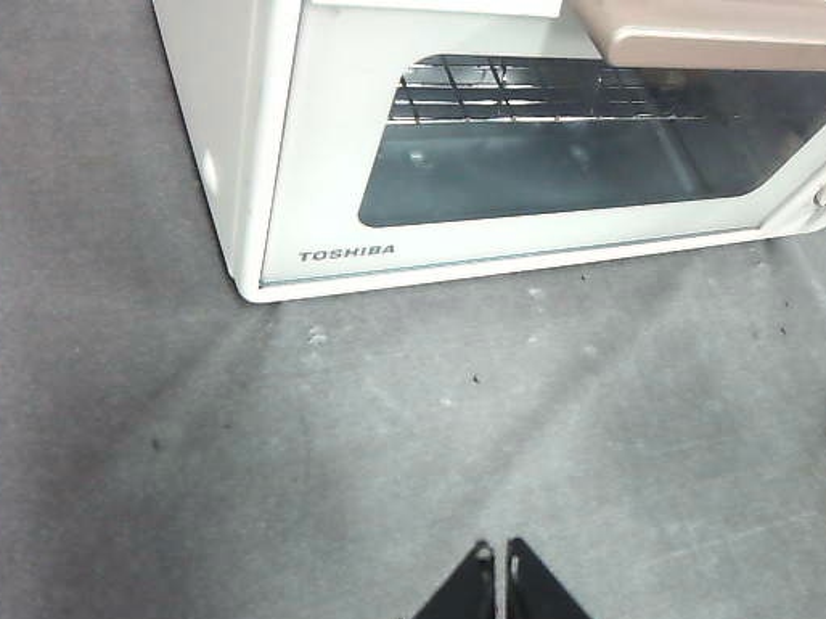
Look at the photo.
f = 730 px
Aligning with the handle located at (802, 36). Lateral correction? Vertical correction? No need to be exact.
4 inches to the right, then 4 inches up

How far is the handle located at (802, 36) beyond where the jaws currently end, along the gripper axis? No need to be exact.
around 6 inches

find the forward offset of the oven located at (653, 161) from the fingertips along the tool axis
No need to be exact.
around 14 inches

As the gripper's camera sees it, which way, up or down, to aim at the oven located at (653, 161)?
up

